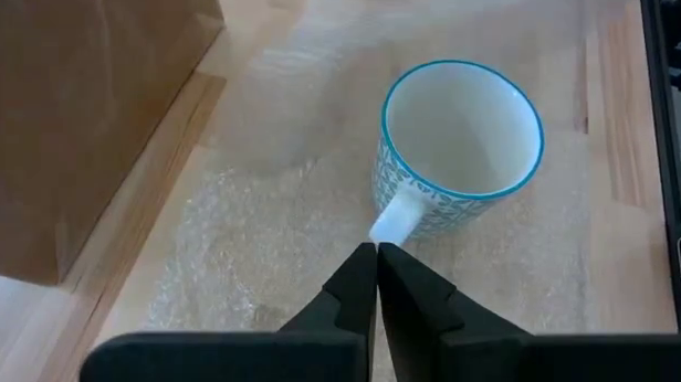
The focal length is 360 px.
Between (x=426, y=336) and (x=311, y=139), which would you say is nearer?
(x=426, y=336)

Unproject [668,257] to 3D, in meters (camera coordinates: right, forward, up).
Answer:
(0.268, 0.286, -0.055)

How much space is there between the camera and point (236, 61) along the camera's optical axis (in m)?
0.343

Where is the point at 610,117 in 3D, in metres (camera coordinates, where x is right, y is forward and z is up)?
(0.263, 0.343, 0.072)

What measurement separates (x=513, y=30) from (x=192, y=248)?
15.16 inches

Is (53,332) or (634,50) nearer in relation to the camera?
(53,332)

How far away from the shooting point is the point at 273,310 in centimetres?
25.3

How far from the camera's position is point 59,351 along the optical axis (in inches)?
9.28

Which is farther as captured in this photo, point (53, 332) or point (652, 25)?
point (652, 25)

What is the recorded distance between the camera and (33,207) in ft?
0.712

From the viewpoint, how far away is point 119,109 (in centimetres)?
26.0

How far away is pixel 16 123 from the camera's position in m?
0.193

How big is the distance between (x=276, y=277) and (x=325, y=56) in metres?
0.217

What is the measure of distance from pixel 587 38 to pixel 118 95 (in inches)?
17.97

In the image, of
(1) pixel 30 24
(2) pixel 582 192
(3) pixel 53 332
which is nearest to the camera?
(1) pixel 30 24

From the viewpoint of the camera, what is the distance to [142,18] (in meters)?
0.252

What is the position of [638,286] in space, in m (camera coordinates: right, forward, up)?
(0.235, 0.275, -0.075)

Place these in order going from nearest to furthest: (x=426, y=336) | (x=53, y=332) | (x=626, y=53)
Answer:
(x=426, y=336), (x=53, y=332), (x=626, y=53)

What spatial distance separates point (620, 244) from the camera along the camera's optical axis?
28.9cm

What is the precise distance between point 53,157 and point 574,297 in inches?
14.70

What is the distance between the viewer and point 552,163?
31.7cm

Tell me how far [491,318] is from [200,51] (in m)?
0.350

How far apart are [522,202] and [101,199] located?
0.335 metres
